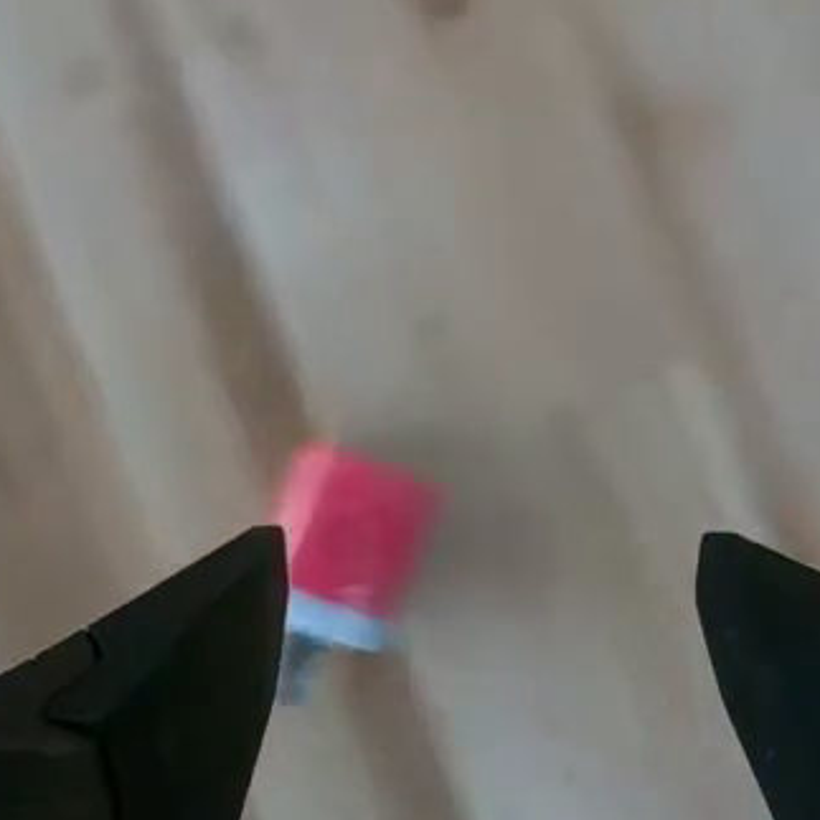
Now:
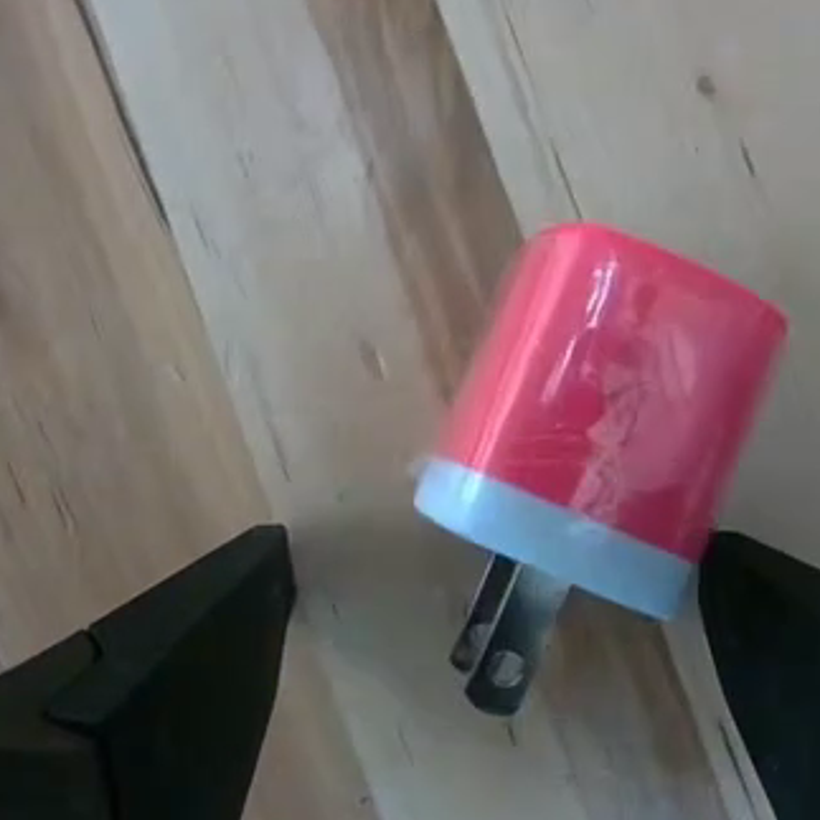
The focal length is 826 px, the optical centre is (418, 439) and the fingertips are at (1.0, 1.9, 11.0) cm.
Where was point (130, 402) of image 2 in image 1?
[79, 524]
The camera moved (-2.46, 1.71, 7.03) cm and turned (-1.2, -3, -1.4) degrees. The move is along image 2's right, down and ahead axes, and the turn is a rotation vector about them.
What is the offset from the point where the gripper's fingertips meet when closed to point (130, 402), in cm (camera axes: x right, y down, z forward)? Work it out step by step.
In image 1: (79, 524)
Lens distortion: small
With the camera's turn undone = (79, 524) rotated by (1.2, 3, 1.4) degrees = (127, 497)
Disparity in y = 497 - 402 = 95 px
Pixels from centre = 497 - 439 = 58 px
Depth = (focal length * move down - pixels from centre * move ahead) / disparity = (826 * 1.71 - 58 * 7.03) / 95 = (1412.46 - 407.74) / 95 = 1004.72 / 95 = 10.6 cm
Right of the camera = (x - centre x) * depth / focal length = (130 - 418) * 10.6 / 826 = -3.7 cm
Down from the camera = (y - centre y) * depth / focal length = (402 - 439) * 10.6 / 826 = -0.5 cm
From the fingertips = (right, down, depth) - fingertips = (-3.7, -0.5, 10.6) - (1.0, 1.9, 11.0) = (-4.7, -2.4, -0.4) cm
Would the fingertips close on that exact spot? no
